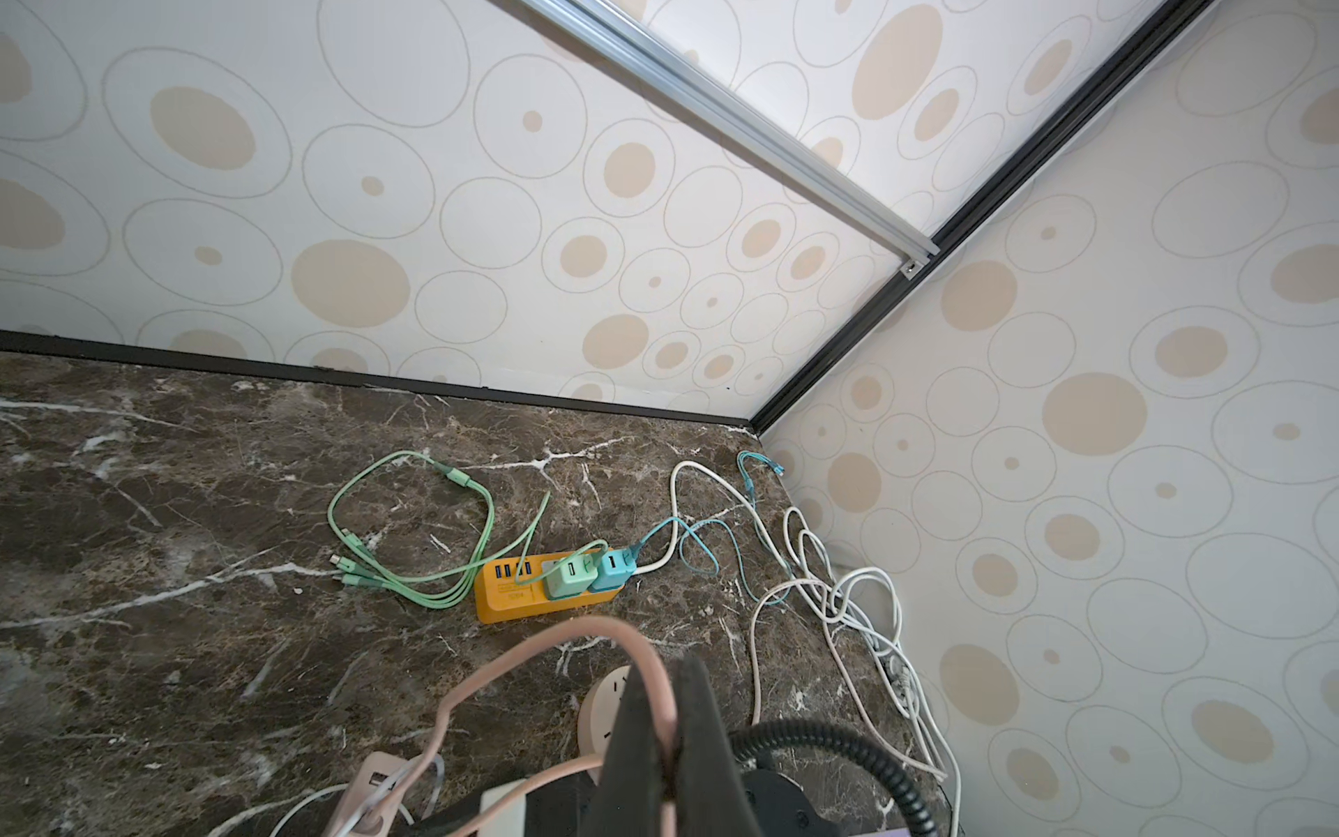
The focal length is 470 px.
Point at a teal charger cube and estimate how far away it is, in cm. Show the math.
Position in the image: (574, 573)
Edge pixels: (545, 583), (595, 568)
Apparent size = √((595 − 545)² + (583 − 568)²) = 52 px
Physical size ≈ 5.2 cm
Distance = focal length × physical size / apparent size = 470 × 5.2 / 52 = 47.0 cm
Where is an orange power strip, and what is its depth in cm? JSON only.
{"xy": [504, 600], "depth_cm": 45.7}
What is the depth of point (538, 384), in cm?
71.4
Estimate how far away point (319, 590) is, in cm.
40.4
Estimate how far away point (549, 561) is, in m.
0.506
